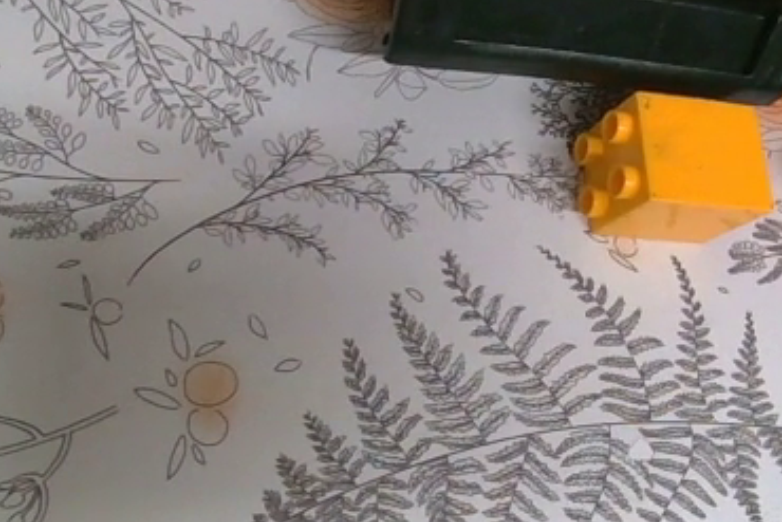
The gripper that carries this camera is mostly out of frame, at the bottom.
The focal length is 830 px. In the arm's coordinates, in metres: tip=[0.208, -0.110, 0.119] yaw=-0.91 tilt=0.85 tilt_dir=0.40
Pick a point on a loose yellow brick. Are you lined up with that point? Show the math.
Loose yellow brick: pixel (673, 163)
Going straight down, the gripper lands at: (245, 511)
Offset right in the picture: about 0.104 m
Offset up in the picture: about 0.085 m
Picture right, in the arm's axes = (cos(yaw), sin(yaw)) = (cos(-0.91), sin(-0.91)) = (0.614, -0.790)
Picture up, in the arm's axes = (-sin(yaw), cos(yaw)) = (0.790, 0.614)
Move = offset right * picture right + offset up * picture up = 0.104 * (0.614, -0.790) + 0.085 * (0.790, 0.614) = (0.131, -0.030) m
Target = tip + move = (0.208, -0.110) + (0.131, -0.030) = (0.339, -0.140) m
Length of the move = sqrt(0.131^2 + (-0.030)^2) = 0.134 m
Lined up (within 0.02 m)? 0.134 >= 0.02, so no
